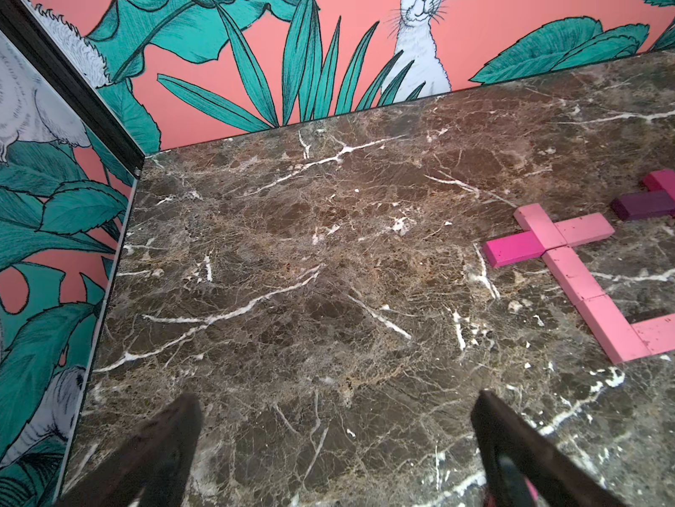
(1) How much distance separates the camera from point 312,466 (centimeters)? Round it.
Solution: 27cm, roughly.
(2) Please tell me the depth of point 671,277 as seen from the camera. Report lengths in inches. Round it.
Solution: Close to 13in.
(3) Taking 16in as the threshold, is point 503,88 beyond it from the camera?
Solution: Yes
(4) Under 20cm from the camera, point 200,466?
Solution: No
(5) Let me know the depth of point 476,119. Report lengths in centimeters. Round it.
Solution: 48cm.
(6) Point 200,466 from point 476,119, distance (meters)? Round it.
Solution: roughly 0.58m
